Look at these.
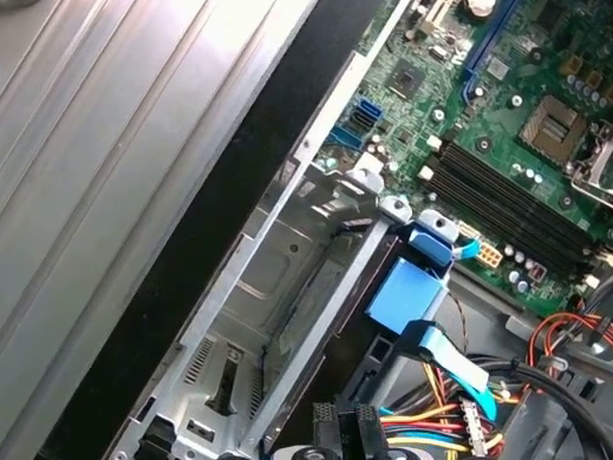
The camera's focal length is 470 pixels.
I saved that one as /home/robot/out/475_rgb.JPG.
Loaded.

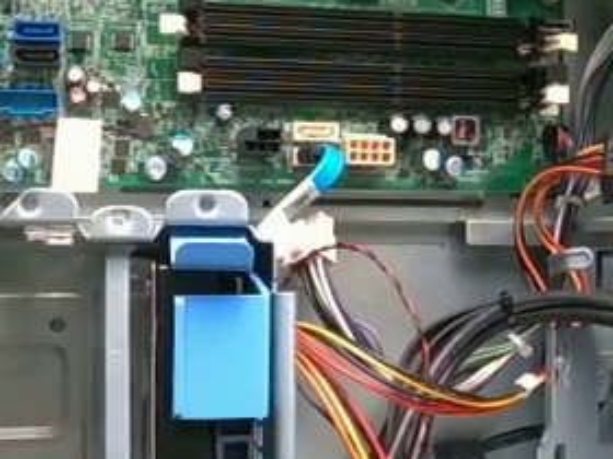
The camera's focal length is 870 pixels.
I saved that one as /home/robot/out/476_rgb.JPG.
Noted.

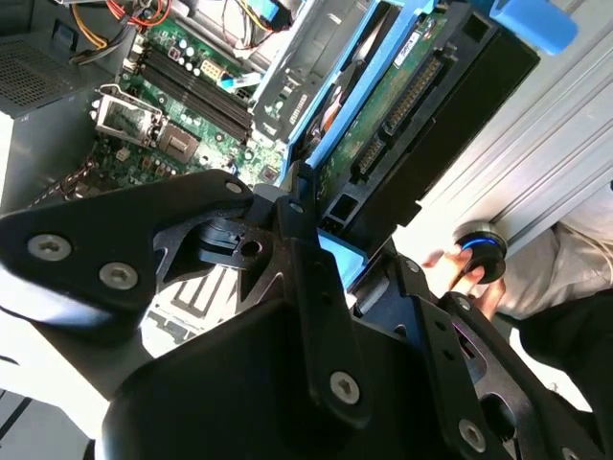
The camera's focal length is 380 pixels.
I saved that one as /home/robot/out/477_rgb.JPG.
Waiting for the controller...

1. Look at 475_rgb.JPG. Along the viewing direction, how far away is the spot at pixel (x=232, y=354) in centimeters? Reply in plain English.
In camera coordinates, the spot at pixel (x=232, y=354) has a depth of 31 centimetres.
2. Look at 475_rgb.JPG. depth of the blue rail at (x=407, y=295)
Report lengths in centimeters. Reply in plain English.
Measured from the camera, the blue rail at (x=407, y=295) is 18 centimetres away.
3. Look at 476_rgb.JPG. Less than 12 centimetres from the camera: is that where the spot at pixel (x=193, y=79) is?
No
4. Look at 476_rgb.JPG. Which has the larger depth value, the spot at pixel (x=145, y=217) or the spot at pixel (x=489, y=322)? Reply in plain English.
Between the spot at pixel (x=145, y=217) and the spot at pixel (x=489, y=322), the object deeper in the scene is the spot at pixel (x=489, y=322).
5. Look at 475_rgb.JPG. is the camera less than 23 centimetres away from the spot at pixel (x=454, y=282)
No
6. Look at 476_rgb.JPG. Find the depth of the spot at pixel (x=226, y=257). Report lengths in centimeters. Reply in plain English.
From where the picture was taken, the spot at pixel (x=226, y=257) is about 18 centimetres away.
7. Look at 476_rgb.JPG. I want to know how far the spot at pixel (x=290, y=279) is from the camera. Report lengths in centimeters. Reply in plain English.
The z-distance from the camera to the spot at pixel (x=290, y=279) is 33 centimetres.
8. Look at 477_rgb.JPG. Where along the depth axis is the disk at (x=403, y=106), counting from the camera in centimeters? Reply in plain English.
The estimated depth of the disk at (x=403, y=106) from the camera is 11 centimetres.
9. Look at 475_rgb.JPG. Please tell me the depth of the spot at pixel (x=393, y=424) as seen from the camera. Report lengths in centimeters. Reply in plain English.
Measured from the camera, the spot at pixel (x=393, y=424) is 16 centimetres away.
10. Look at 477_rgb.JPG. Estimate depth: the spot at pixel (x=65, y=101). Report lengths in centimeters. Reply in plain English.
The spot at pixel (x=65, y=101) lies at roughly 36 centimetres from the camera.
